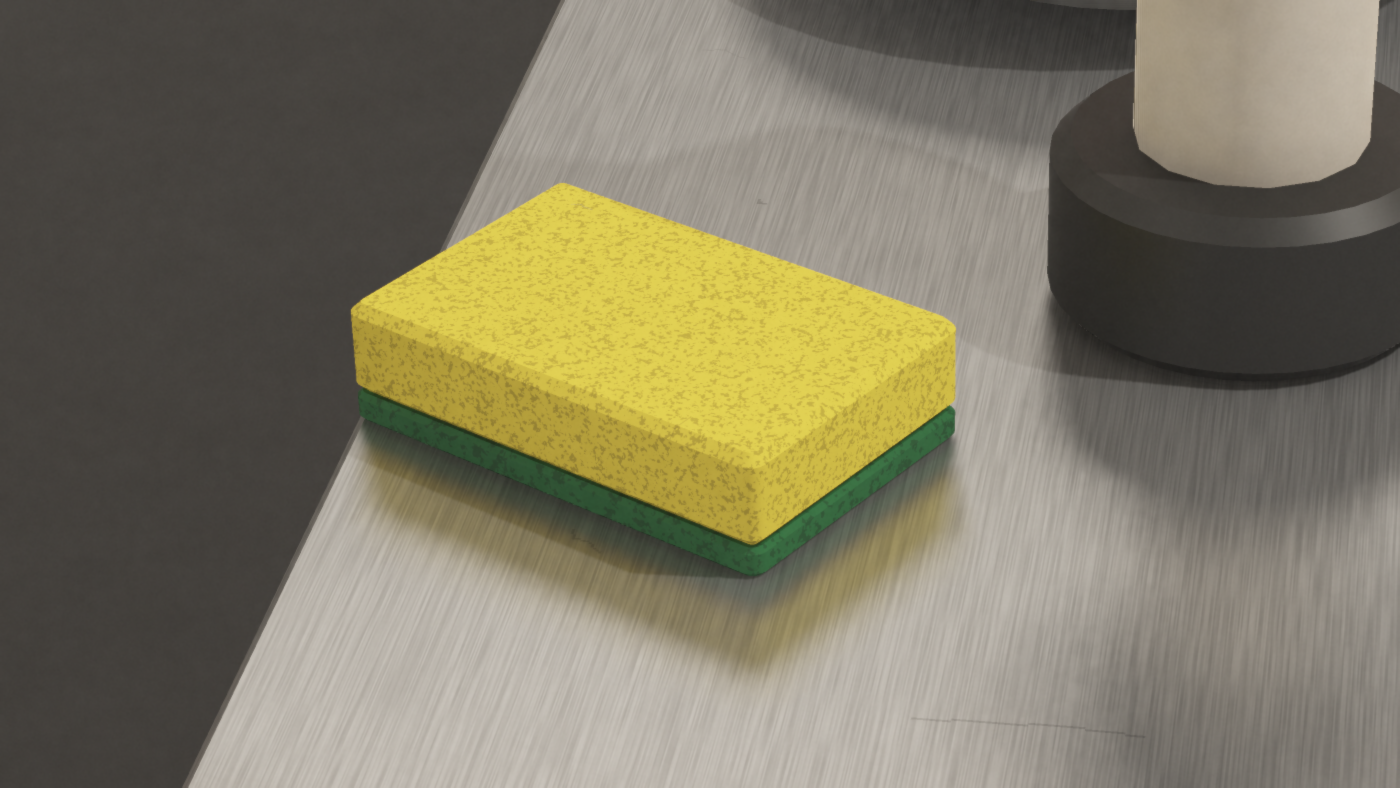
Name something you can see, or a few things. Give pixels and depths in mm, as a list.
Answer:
- sponge [657, 375]: 709 mm

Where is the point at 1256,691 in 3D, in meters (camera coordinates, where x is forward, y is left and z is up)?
(0.663, -0.093, -0.050)

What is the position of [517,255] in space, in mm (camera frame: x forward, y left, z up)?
(749, 34, 26)

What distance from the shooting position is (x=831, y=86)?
863 millimetres

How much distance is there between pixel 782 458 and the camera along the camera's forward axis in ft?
2.263

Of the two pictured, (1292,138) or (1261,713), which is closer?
(1261,713)

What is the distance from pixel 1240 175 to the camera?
74.2 centimetres

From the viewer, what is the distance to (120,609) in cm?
205.3

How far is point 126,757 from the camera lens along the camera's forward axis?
194.1 cm

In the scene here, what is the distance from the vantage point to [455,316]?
72.9 cm

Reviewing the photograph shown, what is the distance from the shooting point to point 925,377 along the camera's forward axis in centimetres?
72.0

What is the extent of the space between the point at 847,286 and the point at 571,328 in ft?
0.172

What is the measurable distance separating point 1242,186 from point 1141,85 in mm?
28

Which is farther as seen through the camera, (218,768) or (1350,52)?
(1350,52)

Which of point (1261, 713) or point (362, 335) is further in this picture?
point (362, 335)

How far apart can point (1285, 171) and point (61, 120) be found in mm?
1878

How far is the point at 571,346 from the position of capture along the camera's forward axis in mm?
719

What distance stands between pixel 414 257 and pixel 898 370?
1674mm
